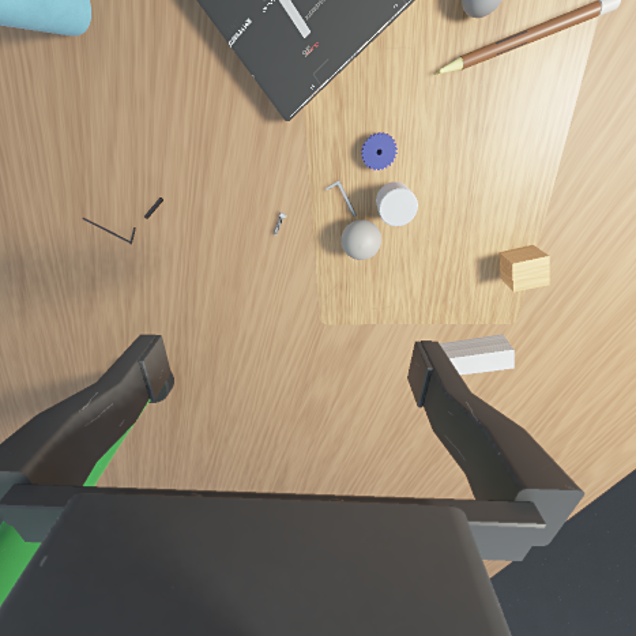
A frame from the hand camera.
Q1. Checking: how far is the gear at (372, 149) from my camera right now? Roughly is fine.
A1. 30 cm.

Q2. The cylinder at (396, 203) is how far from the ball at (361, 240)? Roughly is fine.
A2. 5 cm.

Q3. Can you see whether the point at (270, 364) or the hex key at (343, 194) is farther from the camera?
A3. The point at (270, 364).

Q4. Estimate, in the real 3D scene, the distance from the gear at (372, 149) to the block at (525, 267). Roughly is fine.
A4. 20 cm.

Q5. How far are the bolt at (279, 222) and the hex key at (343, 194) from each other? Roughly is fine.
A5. 8 cm.

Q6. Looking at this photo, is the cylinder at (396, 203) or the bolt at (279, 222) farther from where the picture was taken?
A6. The bolt.

